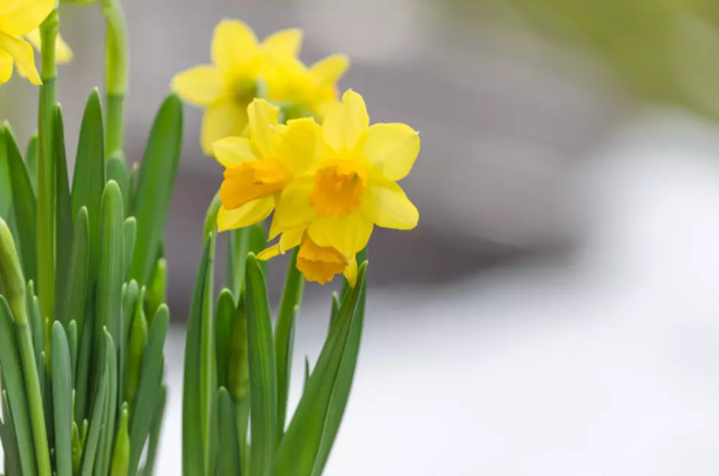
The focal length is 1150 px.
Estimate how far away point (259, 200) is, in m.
0.371
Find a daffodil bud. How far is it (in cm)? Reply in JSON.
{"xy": [239, 355], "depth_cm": 41.8}
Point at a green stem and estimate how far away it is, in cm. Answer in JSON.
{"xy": [46, 168], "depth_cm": 40.7}
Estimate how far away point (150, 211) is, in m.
0.449
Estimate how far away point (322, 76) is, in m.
0.445
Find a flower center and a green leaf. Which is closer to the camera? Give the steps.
Flower center: pixel (253, 181), depth: about 36.2 cm
Green leaf: pixel (62, 221), depth: about 41.7 cm
Comparison: 36.2 < 41.7
Answer: flower center
